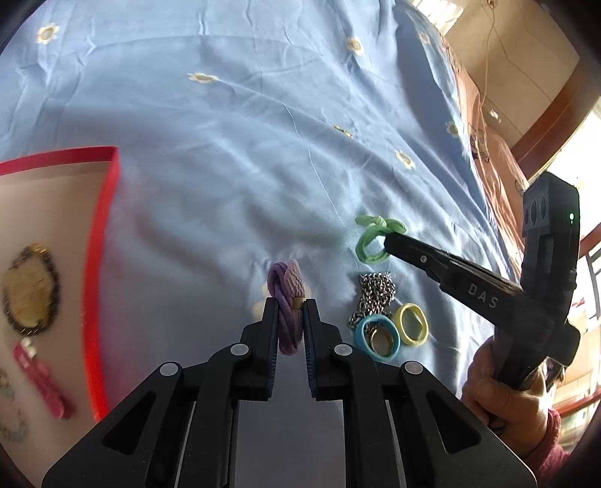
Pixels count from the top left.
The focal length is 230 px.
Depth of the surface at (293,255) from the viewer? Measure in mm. Its depth is about 169 mm.
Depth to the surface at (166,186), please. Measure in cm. About 15.7 cm.
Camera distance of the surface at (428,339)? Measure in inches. Its depth is about 6.6 in.
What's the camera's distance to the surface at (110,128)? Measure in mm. Approximately 152 mm.
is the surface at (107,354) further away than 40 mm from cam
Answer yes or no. Yes.
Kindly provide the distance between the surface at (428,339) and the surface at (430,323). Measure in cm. 1.7 cm
